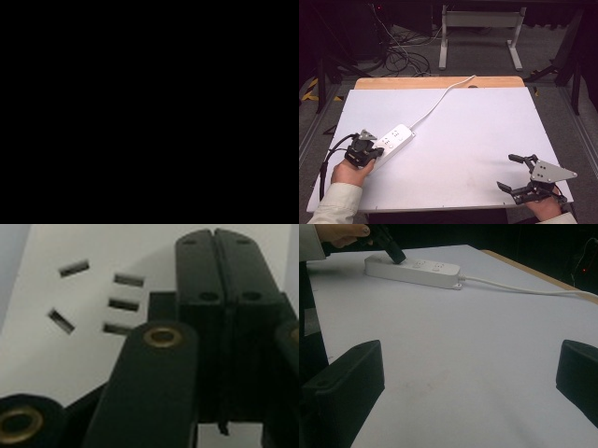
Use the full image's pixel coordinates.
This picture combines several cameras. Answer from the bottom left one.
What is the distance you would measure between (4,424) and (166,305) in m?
0.043

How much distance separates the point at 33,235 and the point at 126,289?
0.100 feet

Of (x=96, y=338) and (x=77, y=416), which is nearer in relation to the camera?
(x=77, y=416)

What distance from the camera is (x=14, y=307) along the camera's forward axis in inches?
4.62

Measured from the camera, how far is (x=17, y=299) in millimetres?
118

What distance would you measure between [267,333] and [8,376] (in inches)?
2.65

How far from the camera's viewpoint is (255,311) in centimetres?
7.9

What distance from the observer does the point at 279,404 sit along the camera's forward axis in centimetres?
7.5

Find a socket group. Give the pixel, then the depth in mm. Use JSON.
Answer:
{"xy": [102, 295], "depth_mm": 116}

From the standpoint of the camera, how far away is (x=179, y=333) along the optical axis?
0.252 feet

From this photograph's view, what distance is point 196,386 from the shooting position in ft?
0.229

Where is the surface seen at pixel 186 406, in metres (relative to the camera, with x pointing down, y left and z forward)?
(0.010, -0.005, 0.062)

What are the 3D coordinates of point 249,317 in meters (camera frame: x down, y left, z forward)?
(-0.003, -0.018, 0.080)

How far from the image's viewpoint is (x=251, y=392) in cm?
8.6

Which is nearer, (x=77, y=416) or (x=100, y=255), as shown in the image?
(x=77, y=416)

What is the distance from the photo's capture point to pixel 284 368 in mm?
71

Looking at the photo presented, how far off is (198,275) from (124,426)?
0.137ft

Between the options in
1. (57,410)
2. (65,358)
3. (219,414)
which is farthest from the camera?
(65,358)
